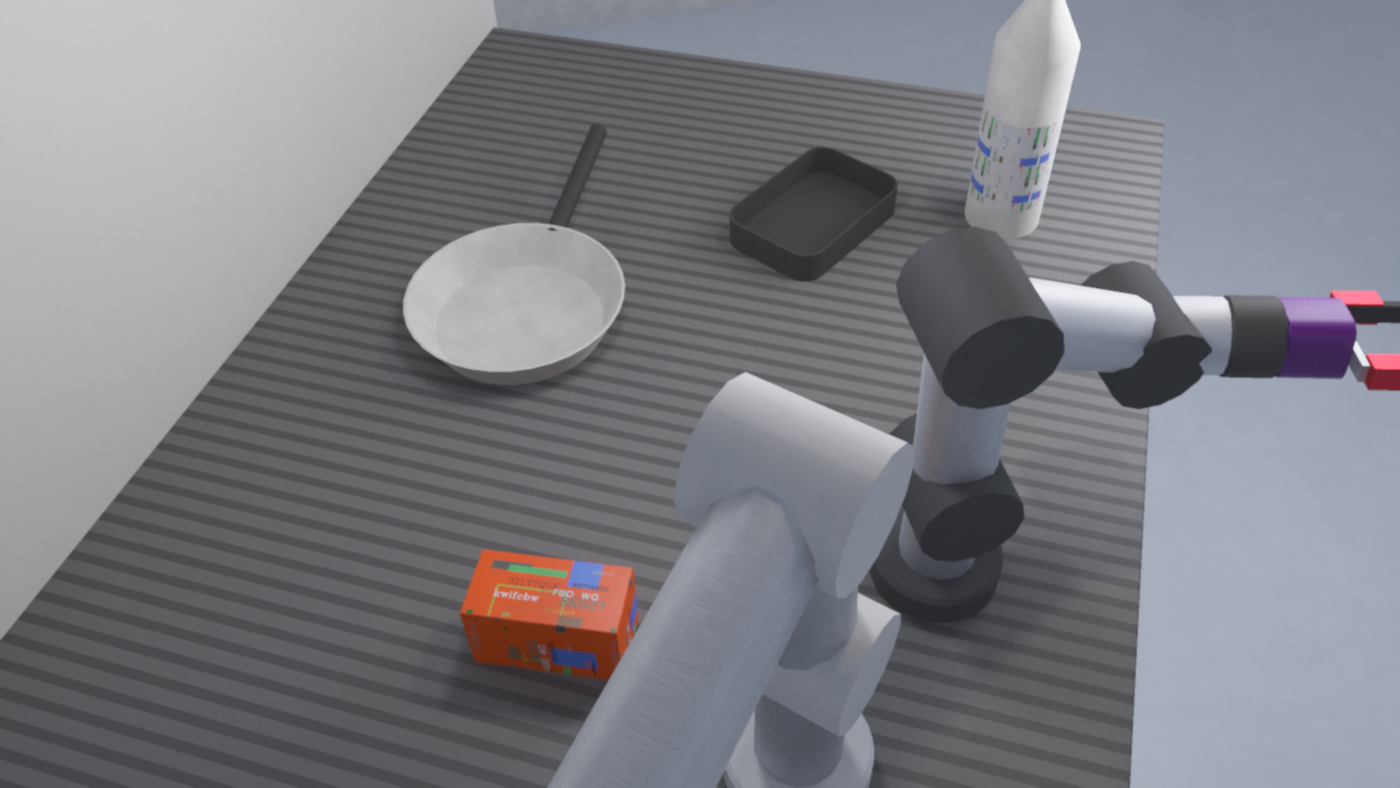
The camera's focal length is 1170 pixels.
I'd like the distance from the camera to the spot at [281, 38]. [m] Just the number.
1.26
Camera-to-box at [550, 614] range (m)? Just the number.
0.95
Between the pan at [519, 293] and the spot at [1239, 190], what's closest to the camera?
pan at [519, 293]
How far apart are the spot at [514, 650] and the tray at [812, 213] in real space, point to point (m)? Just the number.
0.68
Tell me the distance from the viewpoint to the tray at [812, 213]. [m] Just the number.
1.42
